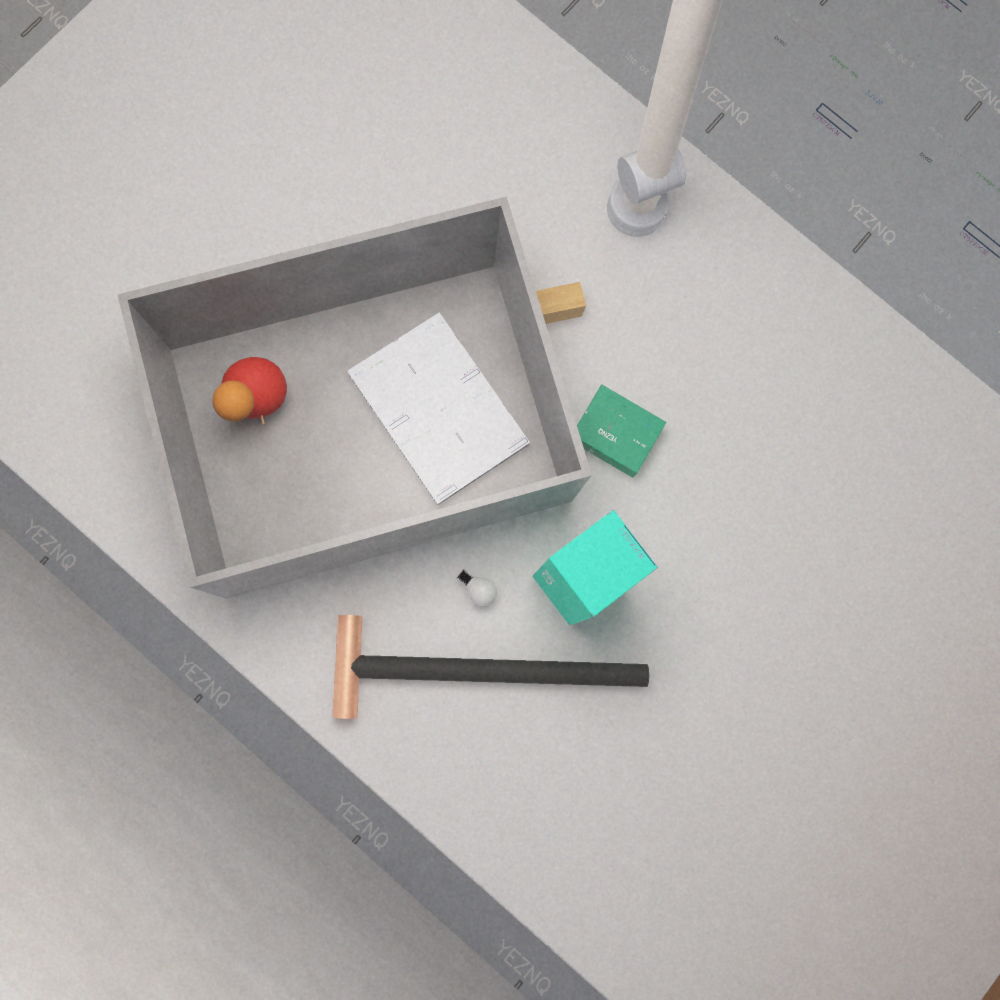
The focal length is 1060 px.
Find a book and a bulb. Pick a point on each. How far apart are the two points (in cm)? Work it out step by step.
Book: pixel (438, 408), depth ~ 120.2 cm
Bulb: pixel (479, 589), depth ~ 115.6 cm
Offset in the image plane ~ 20.7 cm
Depth offset = 120.2 - 115.6 = 4.6 cm
Distance = sqrt(offset in the image plane**2 + depth offset**2) = sqrt(20.7**2 + 4.6**2) = 21.2 cm
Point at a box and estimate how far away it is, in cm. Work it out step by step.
Position in the image: (618, 431)
Opposite edges: (585, 412), (649, 449)
Apparent size = sqrt((649 - 585)**2 + (449 - 412)**2) = 74 px
Actual size ~ 8.3 cm
Distance from the camera = focal length * actual size / apparent size = 1060 * 8.3 / 74 = 118.9 cm
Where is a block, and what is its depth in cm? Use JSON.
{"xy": [562, 302], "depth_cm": 120.5}
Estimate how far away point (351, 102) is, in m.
1.271
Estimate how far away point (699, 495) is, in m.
1.217
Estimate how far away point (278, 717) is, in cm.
198.6
